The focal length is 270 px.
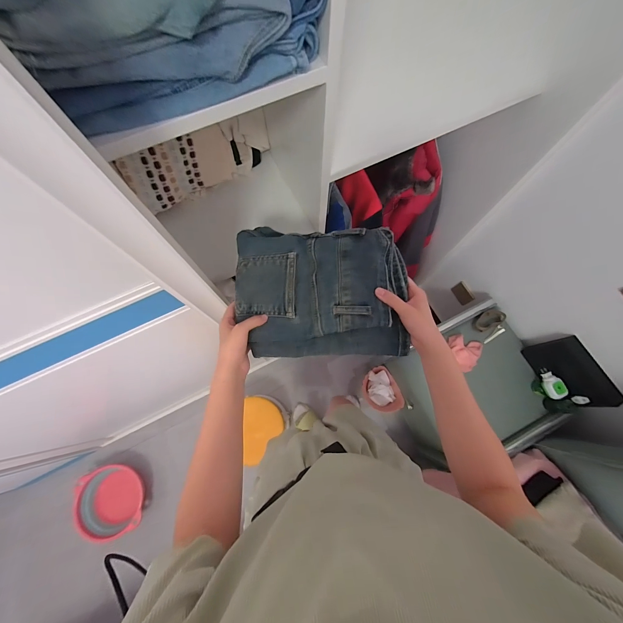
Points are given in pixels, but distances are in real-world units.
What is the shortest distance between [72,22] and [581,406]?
1251mm

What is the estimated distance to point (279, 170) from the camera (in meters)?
0.722

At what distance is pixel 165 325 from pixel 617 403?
1774 millimetres

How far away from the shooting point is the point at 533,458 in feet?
2.637

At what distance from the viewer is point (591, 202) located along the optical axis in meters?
0.698

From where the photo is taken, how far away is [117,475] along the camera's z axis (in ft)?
3.973

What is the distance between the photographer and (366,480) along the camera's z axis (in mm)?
324

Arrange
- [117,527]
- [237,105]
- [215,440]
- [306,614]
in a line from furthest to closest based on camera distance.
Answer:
[117,527], [215,440], [237,105], [306,614]

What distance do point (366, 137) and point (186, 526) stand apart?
87.5cm

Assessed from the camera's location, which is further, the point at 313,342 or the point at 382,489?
the point at 313,342

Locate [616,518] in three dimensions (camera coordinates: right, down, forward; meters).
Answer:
(0.745, 0.505, 0.668)

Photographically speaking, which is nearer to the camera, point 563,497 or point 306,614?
point 306,614

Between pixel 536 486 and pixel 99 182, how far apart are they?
1.056 metres

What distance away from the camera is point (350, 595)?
188mm

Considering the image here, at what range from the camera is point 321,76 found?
13.00 inches

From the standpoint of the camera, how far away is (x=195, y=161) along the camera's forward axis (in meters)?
0.608

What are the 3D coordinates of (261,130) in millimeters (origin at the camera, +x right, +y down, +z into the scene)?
(-118, -431, 653)

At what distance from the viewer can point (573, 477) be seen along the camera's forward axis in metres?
0.746

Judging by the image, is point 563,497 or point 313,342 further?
point 563,497

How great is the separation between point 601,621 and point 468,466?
20.6cm

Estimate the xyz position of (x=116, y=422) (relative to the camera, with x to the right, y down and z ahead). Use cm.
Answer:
(-95.3, 54.3, 134.0)

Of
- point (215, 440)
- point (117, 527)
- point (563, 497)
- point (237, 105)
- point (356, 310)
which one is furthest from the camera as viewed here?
point (117, 527)

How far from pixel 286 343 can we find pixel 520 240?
0.913 m
